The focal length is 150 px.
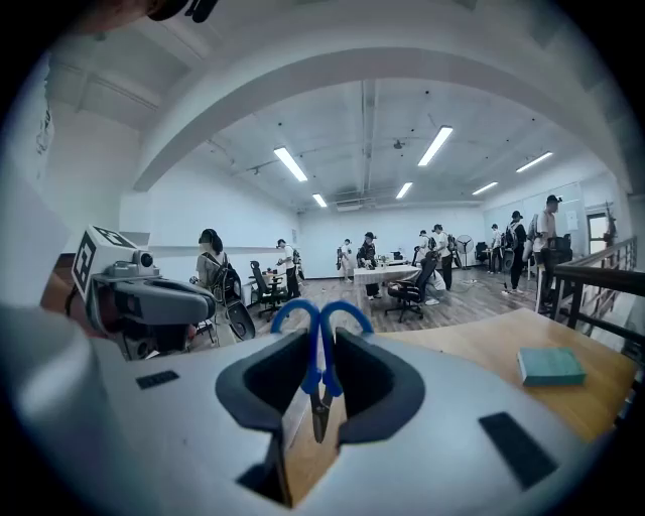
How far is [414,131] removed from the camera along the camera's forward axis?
7.941ft

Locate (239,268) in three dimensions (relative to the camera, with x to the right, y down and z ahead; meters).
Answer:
(-1.810, 0.307, 3.081)

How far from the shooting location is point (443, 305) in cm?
226.6

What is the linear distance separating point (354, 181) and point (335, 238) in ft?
7.136

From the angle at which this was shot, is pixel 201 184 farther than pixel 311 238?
No

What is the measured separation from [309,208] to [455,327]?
5.952 metres

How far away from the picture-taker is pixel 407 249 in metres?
5.245

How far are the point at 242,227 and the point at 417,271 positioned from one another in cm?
368.1

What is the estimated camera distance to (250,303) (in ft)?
11.024

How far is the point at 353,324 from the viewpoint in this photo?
89.55 inches

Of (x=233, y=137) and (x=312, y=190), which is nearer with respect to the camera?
(x=233, y=137)

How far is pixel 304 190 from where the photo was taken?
4.744 m

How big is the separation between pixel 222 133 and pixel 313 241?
4542mm

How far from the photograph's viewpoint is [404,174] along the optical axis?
4248mm

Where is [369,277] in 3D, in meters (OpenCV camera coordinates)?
(0.829, 0.401, 2.552)

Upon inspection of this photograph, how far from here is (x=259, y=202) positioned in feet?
12.448

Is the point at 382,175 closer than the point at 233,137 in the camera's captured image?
No

